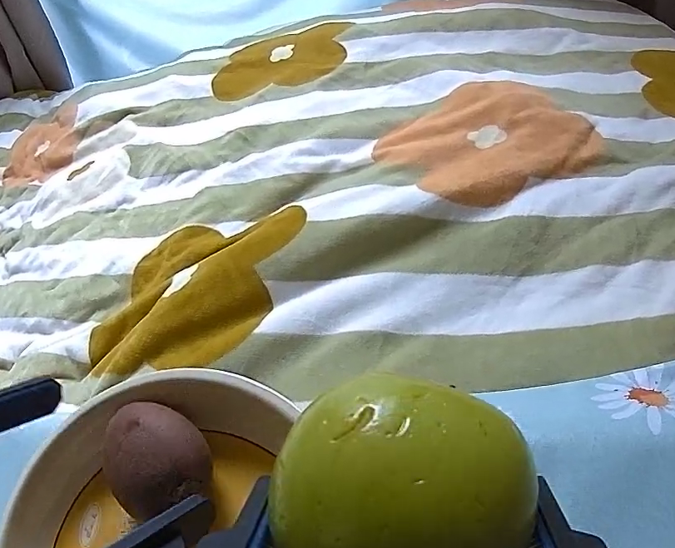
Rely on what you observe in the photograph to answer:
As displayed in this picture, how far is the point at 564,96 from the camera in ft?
2.12

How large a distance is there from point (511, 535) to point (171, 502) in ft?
0.49

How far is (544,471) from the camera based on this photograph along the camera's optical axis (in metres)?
0.18

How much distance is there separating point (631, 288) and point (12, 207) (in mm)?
1073

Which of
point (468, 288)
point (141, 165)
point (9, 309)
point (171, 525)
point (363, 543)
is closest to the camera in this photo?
point (363, 543)

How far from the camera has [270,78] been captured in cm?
85.5

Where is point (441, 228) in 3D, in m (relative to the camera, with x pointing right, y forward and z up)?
(0.108, 0.530, 0.049)

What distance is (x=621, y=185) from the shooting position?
0.51m

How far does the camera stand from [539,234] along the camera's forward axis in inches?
19.72

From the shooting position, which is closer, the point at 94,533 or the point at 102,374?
the point at 94,533

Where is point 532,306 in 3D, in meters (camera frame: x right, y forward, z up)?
(0.181, 0.454, -0.027)

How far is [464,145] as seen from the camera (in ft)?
2.02

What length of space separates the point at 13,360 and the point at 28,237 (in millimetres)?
271

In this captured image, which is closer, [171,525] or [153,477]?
[171,525]

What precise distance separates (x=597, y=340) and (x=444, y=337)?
14.0cm

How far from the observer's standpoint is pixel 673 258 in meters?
0.43

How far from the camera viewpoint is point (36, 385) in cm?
20.1

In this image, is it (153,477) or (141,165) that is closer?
(153,477)

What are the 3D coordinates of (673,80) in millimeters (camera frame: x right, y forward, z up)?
(499, 627, 327)

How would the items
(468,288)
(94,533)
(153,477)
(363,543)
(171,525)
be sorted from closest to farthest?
(363,543) → (171,525) → (153,477) → (94,533) → (468,288)

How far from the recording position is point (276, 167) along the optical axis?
686 mm

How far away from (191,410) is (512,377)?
0.28m

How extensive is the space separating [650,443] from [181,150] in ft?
2.55
